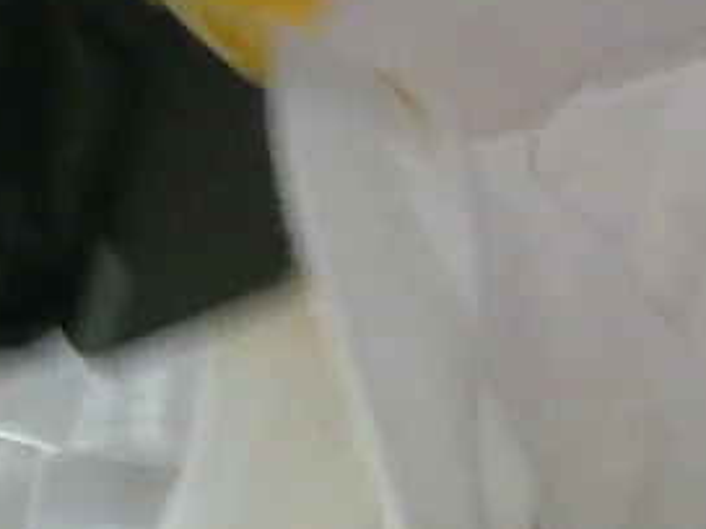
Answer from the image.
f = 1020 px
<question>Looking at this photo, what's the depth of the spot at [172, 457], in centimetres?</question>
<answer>35.1</answer>
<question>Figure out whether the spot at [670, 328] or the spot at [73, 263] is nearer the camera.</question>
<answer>spot at [73, 263]</answer>
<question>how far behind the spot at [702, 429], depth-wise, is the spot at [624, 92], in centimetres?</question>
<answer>4.9</answer>
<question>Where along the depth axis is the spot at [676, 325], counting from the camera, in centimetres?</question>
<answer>30.7</answer>
